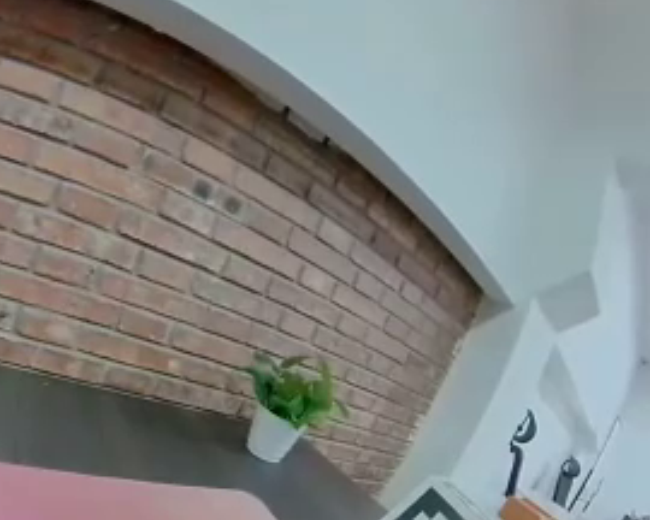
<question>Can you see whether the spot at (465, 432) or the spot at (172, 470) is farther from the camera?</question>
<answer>spot at (465, 432)</answer>
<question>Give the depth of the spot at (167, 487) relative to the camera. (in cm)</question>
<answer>37.0</answer>
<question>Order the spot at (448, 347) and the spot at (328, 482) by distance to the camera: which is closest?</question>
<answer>spot at (328, 482)</answer>
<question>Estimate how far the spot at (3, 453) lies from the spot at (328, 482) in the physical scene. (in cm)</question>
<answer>63.8</answer>
